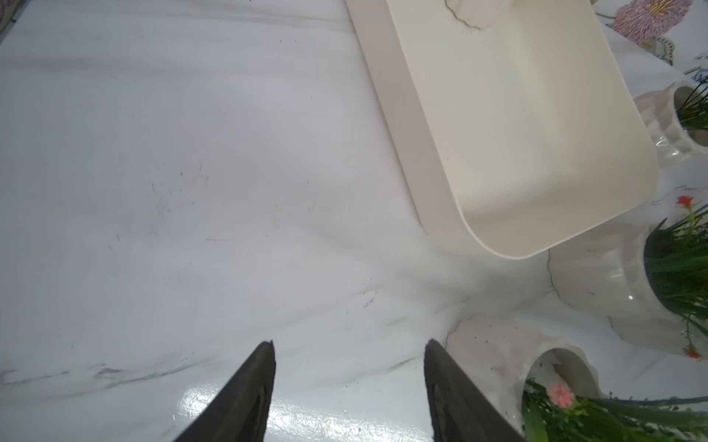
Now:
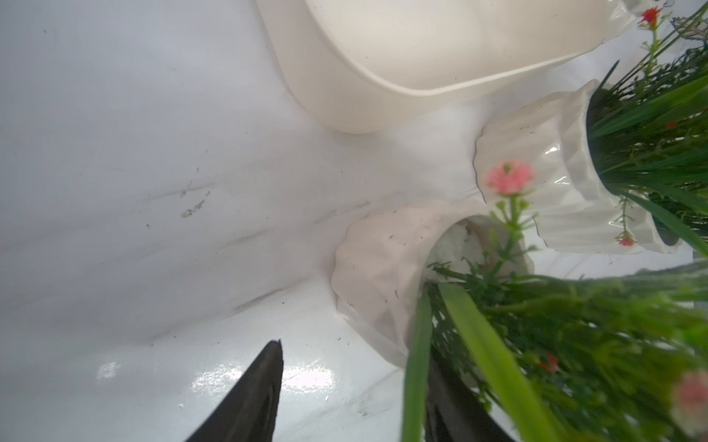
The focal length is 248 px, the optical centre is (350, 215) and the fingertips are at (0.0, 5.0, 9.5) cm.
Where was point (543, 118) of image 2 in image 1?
[607, 247]
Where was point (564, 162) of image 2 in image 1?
[627, 285]
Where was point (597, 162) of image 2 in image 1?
[656, 290]
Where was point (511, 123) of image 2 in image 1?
[580, 244]
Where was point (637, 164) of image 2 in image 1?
[690, 299]
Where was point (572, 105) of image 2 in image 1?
[631, 243]
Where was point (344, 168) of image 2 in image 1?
[453, 275]
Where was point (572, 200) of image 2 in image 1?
[638, 311]
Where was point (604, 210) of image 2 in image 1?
[673, 320]
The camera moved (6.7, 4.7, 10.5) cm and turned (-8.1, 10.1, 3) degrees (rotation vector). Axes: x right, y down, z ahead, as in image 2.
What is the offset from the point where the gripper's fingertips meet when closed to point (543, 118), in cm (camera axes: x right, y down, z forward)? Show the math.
Match in image 1: (607, 247)
Lens distortion: small, but non-square pixels can throw off triangulation
Depth by eye ≈ 18.1 cm
Right of the camera ≈ 14.1 cm
Down from the camera ≈ -6.7 cm
Offset = (right, down, depth) - fingertips = (14.1, -6.7, 18.1) - (0.0, 5.0, 9.5) = (14.1, -11.7, 8.6) cm
Between the fingers? no
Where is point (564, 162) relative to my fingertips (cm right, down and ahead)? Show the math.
Match in image 1: (627, 285)
Lens distortion: small, but non-square pixels can throw off triangulation
Depth by eye ≈ 17.1 cm
Right of the camera ≈ 14.7 cm
Down from the camera ≈ -3.4 cm
Offset = (right, down, depth) - fingertips = (14.7, -3.4, 17.1) - (0.0, 5.0, 9.5) = (14.7, -8.4, 7.6) cm
Between the fingers? no
